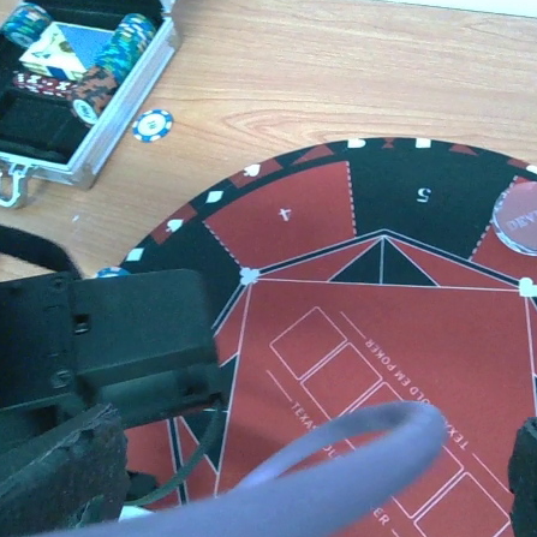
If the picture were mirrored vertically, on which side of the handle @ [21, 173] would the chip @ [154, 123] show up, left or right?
Right.

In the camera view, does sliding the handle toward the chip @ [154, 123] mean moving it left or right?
Right.

